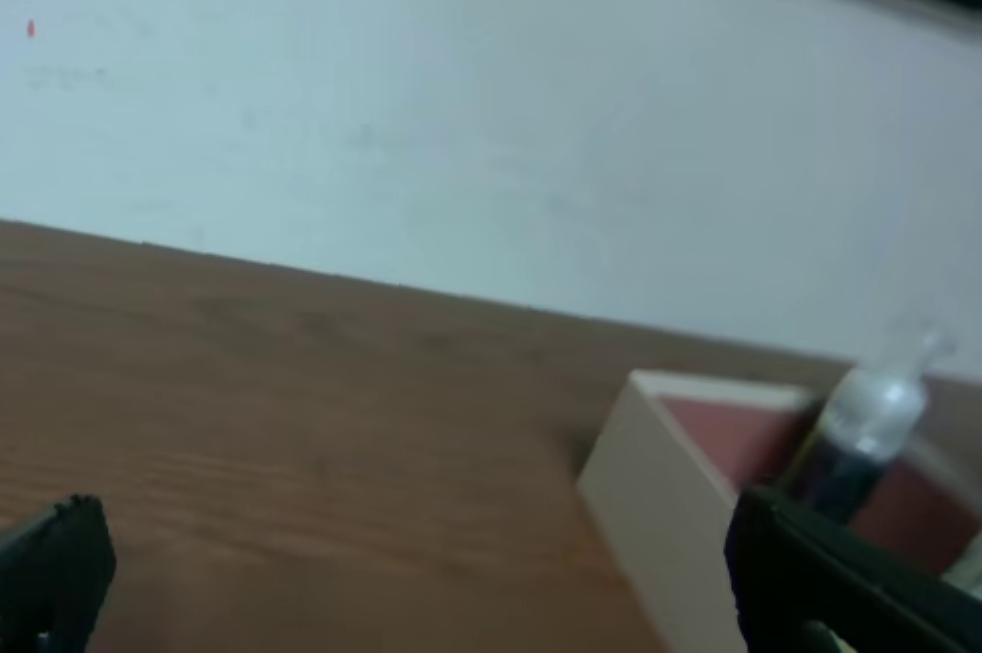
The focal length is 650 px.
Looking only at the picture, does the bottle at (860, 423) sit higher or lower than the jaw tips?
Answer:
higher
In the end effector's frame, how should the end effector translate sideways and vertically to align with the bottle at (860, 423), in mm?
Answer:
269 right and 163 down
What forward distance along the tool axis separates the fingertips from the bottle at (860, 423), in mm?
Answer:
237
